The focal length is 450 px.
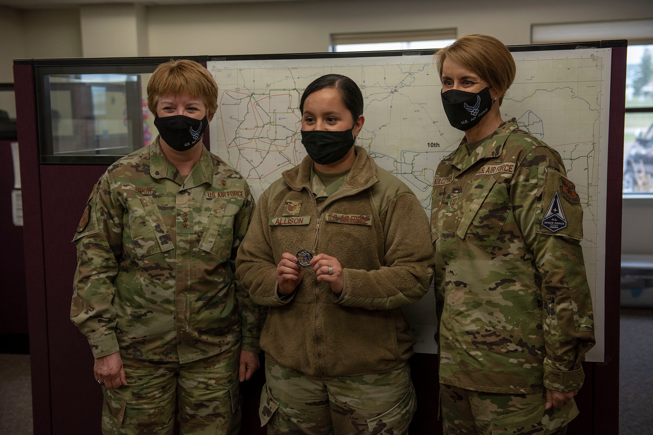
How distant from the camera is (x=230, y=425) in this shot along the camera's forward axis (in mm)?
1851

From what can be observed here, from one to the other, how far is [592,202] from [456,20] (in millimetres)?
3753

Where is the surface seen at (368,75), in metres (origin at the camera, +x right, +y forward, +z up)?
(0.19, 2.06, 0.65)

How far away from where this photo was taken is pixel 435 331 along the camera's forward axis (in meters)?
2.05

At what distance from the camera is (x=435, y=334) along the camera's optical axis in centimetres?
202

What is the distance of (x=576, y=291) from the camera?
135 cm

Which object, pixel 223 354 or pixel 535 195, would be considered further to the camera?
pixel 223 354

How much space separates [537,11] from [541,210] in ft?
14.7

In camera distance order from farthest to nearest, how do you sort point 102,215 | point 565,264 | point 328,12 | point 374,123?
point 328,12 > point 374,123 > point 102,215 > point 565,264

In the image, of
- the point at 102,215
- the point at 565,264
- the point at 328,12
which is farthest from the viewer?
the point at 328,12

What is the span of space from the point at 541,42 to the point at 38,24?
612cm

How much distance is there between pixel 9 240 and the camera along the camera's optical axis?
394cm

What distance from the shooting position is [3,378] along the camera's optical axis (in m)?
3.45

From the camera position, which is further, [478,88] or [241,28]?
[241,28]

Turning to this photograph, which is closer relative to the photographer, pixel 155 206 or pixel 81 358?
pixel 155 206

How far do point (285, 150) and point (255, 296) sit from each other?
799 millimetres

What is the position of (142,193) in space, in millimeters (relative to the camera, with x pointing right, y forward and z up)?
(-707, 1736, 94)

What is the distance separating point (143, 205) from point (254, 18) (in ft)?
14.3

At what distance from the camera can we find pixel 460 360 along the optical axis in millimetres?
1510

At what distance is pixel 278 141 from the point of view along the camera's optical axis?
7.04ft

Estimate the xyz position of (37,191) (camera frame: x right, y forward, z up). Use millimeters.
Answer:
(-1480, 2309, 134)

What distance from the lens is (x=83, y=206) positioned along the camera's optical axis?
2295mm

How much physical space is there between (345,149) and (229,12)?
4.57 m
